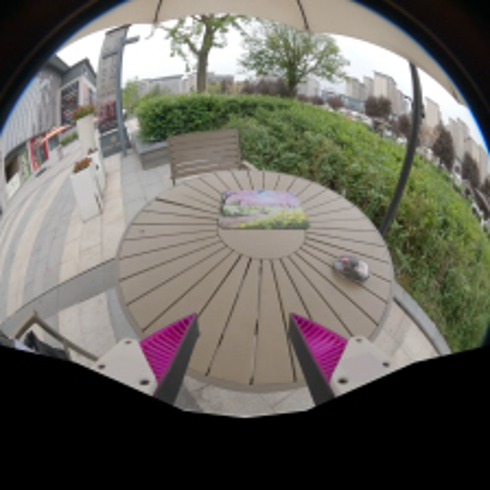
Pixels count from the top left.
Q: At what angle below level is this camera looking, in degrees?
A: 44°.
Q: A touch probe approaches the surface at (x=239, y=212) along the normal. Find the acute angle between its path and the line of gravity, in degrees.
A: 0°.
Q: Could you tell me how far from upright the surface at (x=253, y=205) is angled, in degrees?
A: 90°.
